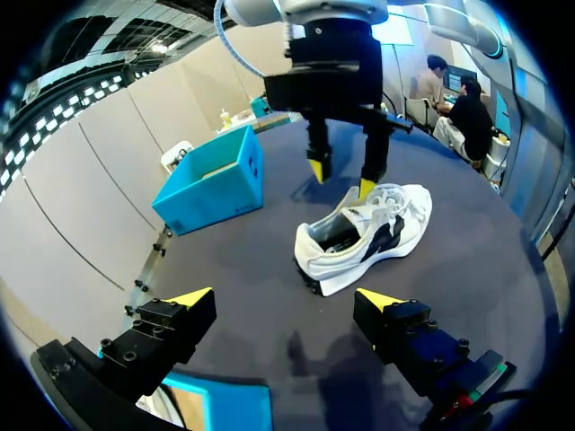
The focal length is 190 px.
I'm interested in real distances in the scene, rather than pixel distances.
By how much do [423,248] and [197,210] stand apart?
21.07 inches

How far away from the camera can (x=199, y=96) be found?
2025mm

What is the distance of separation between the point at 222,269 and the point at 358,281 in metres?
0.280

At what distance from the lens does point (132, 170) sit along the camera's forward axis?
62.04 inches

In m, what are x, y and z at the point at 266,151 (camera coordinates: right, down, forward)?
(-0.082, -0.289, 0.761)

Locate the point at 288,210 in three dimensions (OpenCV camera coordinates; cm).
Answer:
(0.7, -2.3, 45.7)

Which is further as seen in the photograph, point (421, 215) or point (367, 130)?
point (421, 215)

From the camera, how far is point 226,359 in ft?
0.816

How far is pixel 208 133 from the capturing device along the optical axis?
243.5 centimetres

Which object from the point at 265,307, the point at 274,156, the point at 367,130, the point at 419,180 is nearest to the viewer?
the point at 367,130

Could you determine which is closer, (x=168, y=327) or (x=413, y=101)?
(x=168, y=327)

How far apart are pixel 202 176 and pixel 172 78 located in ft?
7.339

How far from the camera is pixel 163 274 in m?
0.442

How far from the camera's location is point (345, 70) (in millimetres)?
91

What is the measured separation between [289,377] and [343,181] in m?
0.444

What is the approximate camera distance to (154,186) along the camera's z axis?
1.892m

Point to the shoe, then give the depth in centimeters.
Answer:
(368, 239), 23.9 centimeters

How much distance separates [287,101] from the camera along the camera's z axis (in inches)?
4.00
